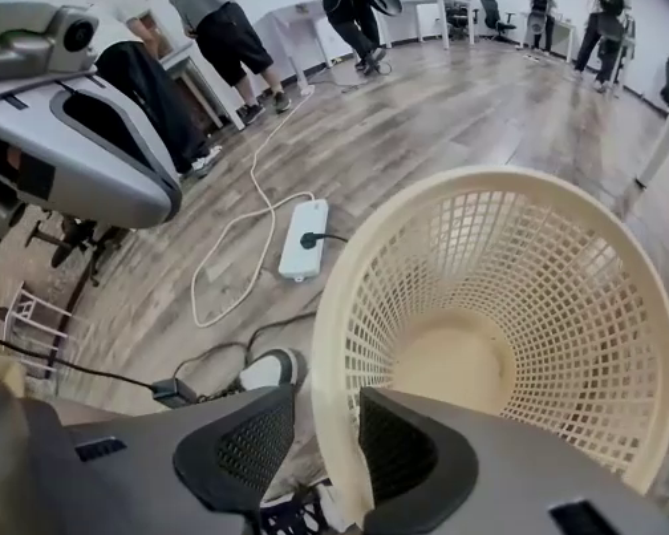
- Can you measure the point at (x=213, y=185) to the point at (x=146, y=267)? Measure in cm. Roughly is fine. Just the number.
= 54
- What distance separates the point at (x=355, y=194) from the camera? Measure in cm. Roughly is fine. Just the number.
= 55
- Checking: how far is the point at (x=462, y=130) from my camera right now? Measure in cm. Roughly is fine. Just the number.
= 58
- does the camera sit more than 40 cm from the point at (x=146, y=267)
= yes
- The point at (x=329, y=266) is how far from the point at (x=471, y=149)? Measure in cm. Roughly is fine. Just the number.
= 58
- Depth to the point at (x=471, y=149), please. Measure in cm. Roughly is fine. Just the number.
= 52
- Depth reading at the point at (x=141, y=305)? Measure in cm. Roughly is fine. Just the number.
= 63
